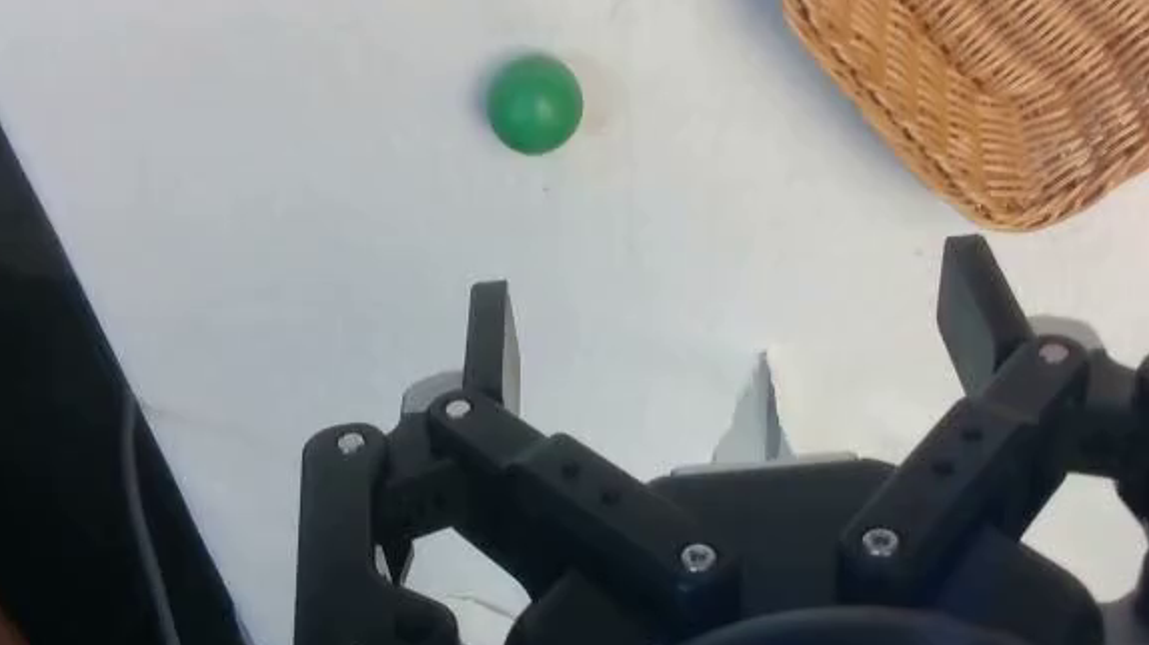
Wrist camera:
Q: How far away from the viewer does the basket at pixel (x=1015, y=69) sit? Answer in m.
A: Roughly 0.552 m.
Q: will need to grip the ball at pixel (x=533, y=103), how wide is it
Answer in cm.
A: It measures about 4.4 cm.
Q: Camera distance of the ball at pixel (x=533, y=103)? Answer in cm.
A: The depth is 54.2 cm.
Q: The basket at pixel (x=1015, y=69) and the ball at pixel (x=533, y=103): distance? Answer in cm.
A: It's about 21.8 cm.
